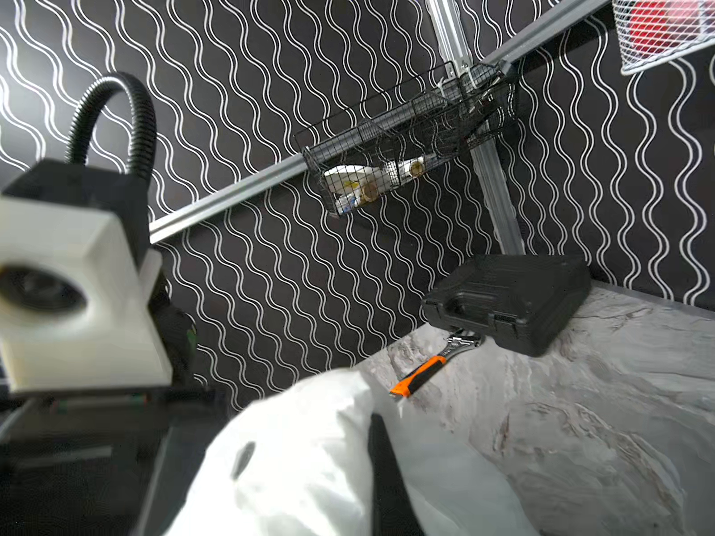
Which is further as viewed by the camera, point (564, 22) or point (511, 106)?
point (511, 106)

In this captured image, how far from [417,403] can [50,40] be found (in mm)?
750

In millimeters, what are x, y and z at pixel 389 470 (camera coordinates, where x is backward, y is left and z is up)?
(-71, -8, -44)

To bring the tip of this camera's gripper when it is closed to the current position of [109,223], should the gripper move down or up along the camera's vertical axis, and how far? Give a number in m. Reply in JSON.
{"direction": "up", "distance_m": 0.061}

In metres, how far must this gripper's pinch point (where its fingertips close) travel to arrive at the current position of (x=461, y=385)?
0.401

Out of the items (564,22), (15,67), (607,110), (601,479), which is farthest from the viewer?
(15,67)

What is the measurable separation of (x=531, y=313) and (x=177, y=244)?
1.977 feet

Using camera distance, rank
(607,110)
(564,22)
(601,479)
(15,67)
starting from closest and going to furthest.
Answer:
(601,479)
(564,22)
(607,110)
(15,67)

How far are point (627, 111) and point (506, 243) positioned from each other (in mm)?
345

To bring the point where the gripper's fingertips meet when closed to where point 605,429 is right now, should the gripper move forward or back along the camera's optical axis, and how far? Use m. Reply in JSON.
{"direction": "forward", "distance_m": 0.211}

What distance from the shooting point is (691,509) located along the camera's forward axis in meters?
0.231

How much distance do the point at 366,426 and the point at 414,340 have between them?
1.781ft

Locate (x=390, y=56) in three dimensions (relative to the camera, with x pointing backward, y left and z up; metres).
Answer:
(-0.574, -0.065, 0.383)

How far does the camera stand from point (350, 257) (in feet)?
2.106

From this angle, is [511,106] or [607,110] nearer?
[607,110]

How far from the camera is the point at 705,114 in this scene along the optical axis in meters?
0.319

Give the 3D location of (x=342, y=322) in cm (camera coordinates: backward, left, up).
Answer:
(-66.3, 3.0, -11.1)

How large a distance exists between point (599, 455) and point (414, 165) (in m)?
0.416

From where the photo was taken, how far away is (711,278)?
1.217 ft

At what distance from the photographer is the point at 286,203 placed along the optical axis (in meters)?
0.592

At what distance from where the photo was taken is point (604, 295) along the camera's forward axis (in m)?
0.466

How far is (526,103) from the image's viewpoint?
52.8cm

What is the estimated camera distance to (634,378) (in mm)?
336

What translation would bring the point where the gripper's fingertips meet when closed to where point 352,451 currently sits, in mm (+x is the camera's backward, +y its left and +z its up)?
(22, 6, 8)

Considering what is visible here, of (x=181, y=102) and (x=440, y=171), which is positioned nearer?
(x=181, y=102)

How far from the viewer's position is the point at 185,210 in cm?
53.3

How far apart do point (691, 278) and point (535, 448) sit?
0.322 metres
